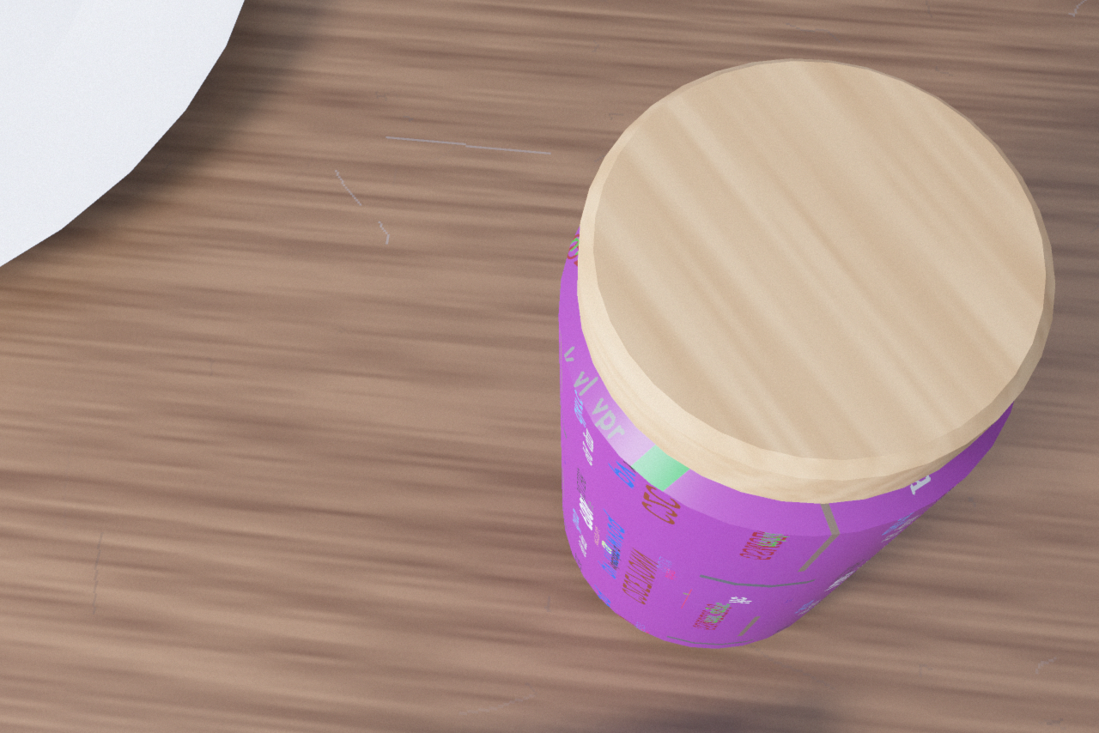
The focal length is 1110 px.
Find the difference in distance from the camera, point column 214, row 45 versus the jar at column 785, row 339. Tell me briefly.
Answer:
Just about 164 mm.
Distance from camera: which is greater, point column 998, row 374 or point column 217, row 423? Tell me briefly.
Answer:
Probably point column 217, row 423.
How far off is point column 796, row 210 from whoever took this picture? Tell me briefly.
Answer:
Estimated at 149 mm.
